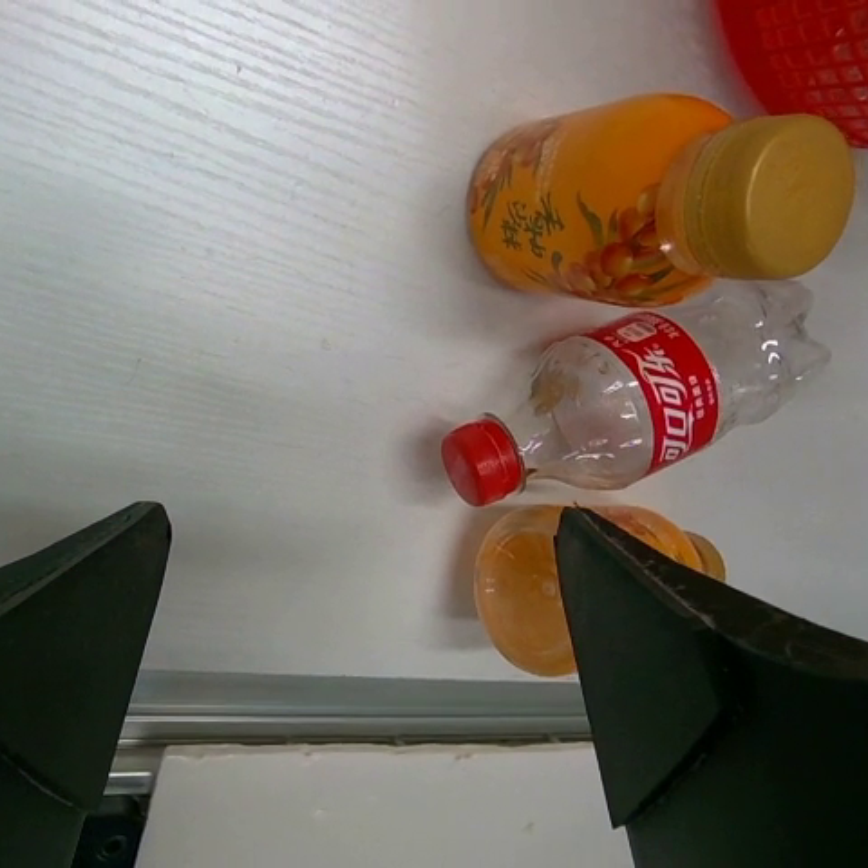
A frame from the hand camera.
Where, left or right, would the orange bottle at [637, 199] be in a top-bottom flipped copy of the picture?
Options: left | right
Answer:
right
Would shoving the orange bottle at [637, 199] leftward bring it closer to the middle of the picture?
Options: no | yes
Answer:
yes
